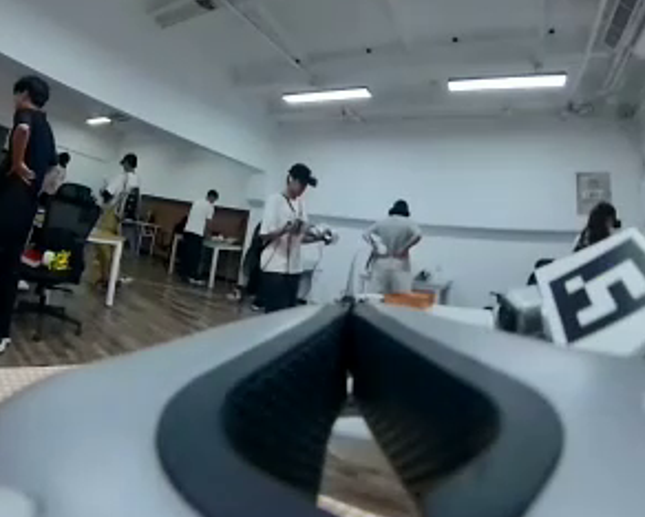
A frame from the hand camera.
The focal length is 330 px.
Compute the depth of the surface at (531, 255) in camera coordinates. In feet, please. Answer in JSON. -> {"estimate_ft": 12.6}
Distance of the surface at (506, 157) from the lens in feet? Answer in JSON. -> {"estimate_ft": 12.5}
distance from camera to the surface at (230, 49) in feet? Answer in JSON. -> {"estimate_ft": 12.1}
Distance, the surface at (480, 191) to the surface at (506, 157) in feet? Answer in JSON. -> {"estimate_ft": 1.8}
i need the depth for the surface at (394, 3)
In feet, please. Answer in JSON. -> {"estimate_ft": 8.0}
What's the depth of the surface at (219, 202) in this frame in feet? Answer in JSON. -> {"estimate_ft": 17.2}
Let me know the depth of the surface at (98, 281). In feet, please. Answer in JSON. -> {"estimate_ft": 12.6}
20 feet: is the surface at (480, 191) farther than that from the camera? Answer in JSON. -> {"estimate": false}
